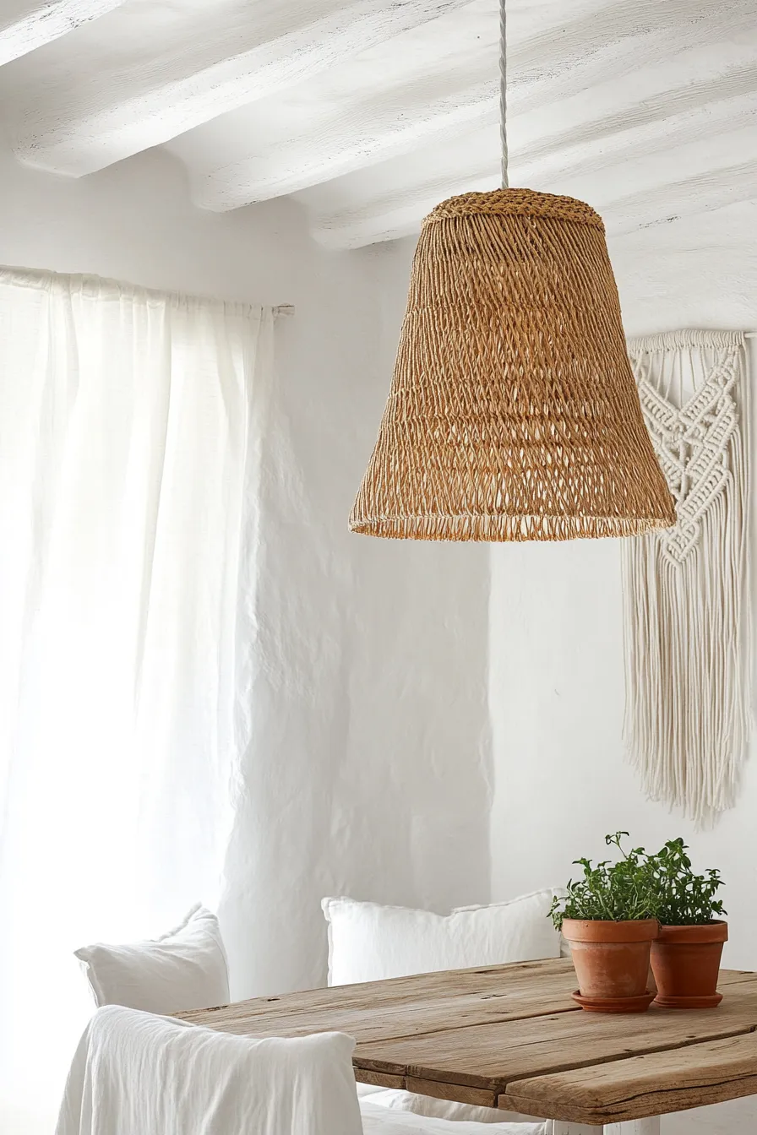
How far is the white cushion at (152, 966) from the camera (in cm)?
248.8
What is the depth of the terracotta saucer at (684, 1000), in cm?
205.7
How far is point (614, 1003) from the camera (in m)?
2.012
